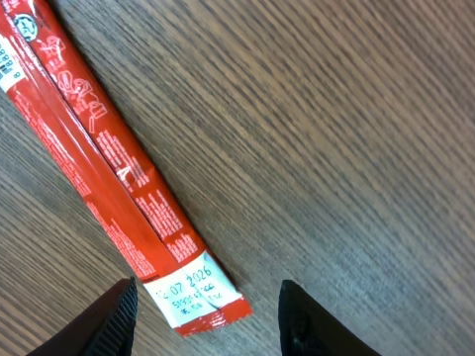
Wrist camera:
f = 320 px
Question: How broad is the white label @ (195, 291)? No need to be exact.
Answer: About 29mm.

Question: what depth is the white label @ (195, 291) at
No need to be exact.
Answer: About 122mm.

